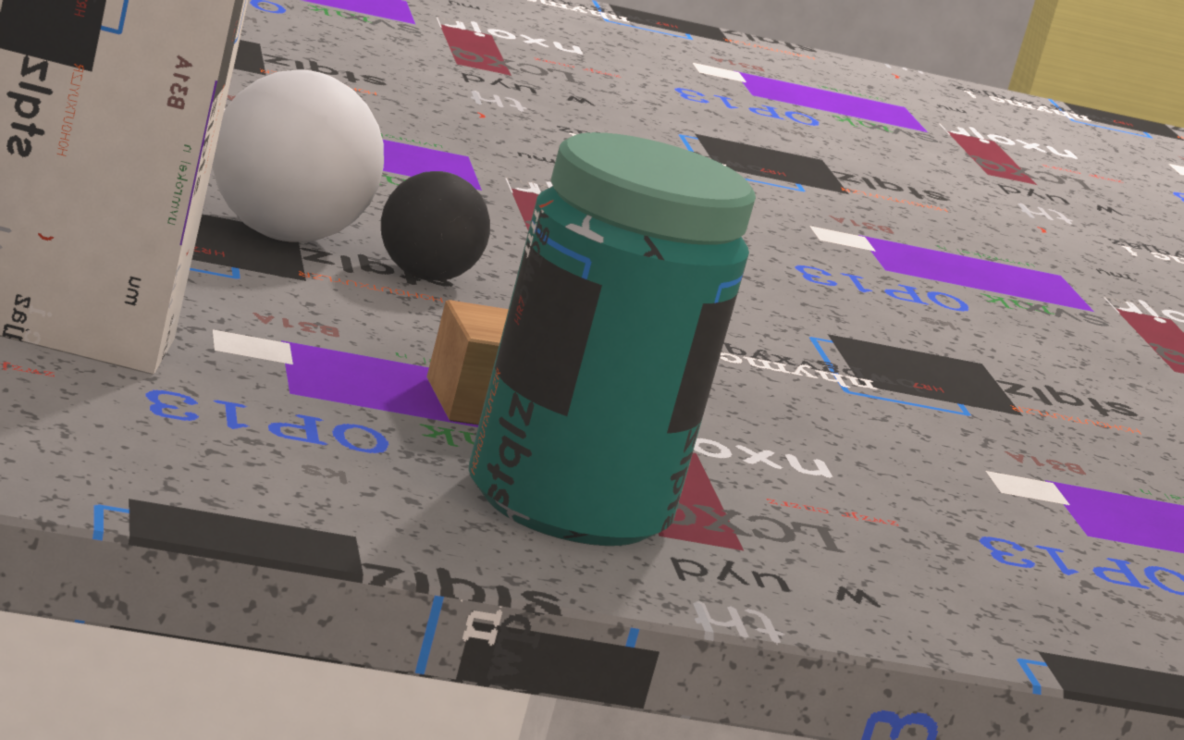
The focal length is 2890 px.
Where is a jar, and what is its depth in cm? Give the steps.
Position in the image: (612, 339)
Opposite edges: (554, 537), (666, 143)
Span in the image = sqrt((666 - 554)^2 + (537 - 143)^2) = 410 px
True span ≈ 13.1 cm
Depth = focal length * true span / span in the image = 2890 * 13.1 / 410 = 92.3 cm
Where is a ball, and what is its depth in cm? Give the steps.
Position in the image: (435, 226)
Opposite edges: (435, 171), (435, 280)
Span in the image = 280 - 171 = 109 px
True span ≈ 4.2 cm
Depth = focal length * true span / span in the image = 2890 * 4.2 / 109 = 111.4 cm
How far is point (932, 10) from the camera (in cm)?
427.2
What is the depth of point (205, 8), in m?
0.921
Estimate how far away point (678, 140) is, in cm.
144.8
